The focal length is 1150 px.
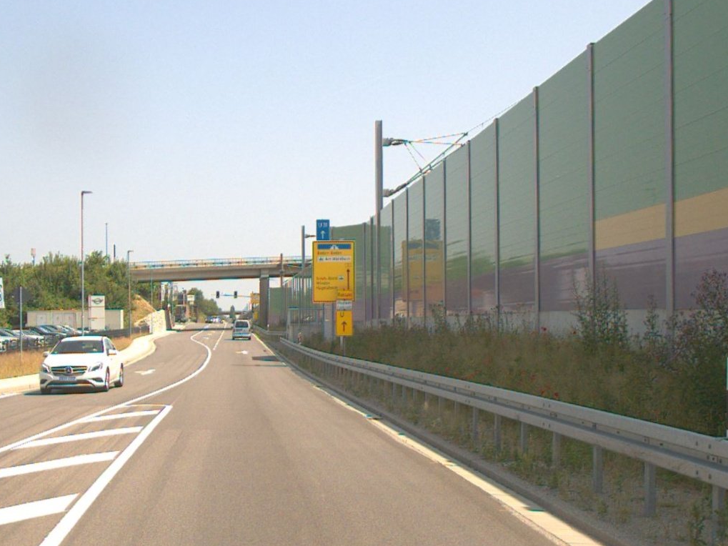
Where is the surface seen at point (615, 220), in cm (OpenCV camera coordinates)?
(426, -85, 2016)

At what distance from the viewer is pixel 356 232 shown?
57466 mm

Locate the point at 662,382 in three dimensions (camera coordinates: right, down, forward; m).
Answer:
(3.48, 1.23, 13.82)

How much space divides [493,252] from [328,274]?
73.7ft

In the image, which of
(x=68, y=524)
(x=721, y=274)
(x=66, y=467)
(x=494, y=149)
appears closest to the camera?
(x=68, y=524)

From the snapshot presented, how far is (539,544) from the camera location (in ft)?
27.6

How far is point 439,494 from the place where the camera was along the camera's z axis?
10784 mm

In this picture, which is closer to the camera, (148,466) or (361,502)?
(361,502)

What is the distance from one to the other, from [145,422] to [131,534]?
10977 mm

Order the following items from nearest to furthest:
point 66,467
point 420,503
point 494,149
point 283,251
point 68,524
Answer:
point 68,524 → point 420,503 → point 66,467 → point 494,149 → point 283,251

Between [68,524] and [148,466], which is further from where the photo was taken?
[148,466]

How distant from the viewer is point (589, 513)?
9430 mm

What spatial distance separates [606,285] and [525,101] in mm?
8657

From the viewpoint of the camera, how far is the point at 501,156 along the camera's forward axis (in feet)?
93.0

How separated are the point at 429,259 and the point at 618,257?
31.9 meters

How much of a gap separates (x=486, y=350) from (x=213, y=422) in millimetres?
7104

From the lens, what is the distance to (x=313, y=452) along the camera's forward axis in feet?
47.3

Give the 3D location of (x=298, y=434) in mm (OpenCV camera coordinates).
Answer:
(-964, 2282, 16974)

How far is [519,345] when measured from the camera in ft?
71.2

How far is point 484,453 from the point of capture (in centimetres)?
1382

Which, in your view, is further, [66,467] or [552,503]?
[66,467]

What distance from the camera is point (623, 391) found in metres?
14.6

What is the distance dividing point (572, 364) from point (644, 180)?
3.24 m
